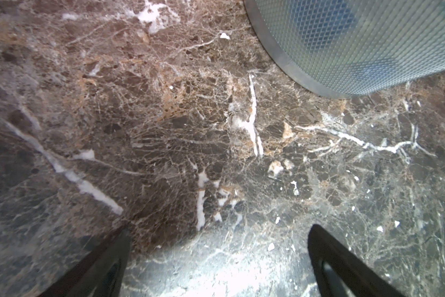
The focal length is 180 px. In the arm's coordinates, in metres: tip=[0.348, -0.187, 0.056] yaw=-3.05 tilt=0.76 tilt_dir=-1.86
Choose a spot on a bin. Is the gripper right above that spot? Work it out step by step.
Bin: at (369, 30)
Where the gripper would land: (196, 217)
Gap right in the picture ≈ 0.100 m
Gap up in the picture ≈ 0.116 m
Picture right, in the arm's axes = (cos(yaw), sin(yaw)) = (cos(-3.05), sin(-3.05)) = (-0.996, -0.091)
Picture up, in the arm's axes = (-sin(yaw), cos(yaw)) = (0.091, -0.996)
Move = gap right × picture right + gap up × picture up = 0.100 × (-0.996, -0.091) + 0.116 × (0.091, -0.996) = (-0.089, -0.125) m
New position = tip + move = (0.348, -0.187) + (-0.089, -0.125) = (0.259, -0.312) m
Distance to move = √((-0.089)² + (-0.125)²) = 0.153 m
Lined up (within 0.02 m)? 0.153 ≥ 0.02, so no
